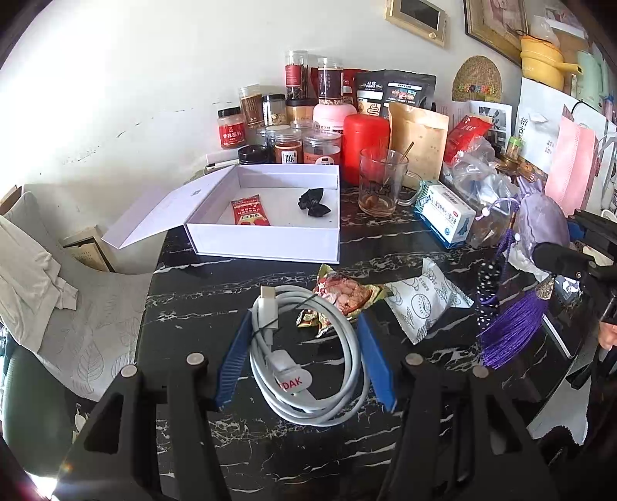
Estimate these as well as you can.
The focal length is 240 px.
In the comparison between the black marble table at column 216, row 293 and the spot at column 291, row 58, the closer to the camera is the black marble table at column 216, row 293.
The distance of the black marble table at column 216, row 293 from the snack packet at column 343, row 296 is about 17.5 centimeters.
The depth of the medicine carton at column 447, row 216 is 34.3 centimeters.
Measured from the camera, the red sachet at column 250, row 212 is 42.2 centimeters away.
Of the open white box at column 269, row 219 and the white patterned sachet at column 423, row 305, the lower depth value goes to the white patterned sachet.
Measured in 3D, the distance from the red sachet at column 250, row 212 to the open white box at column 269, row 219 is 3.9 centimeters.
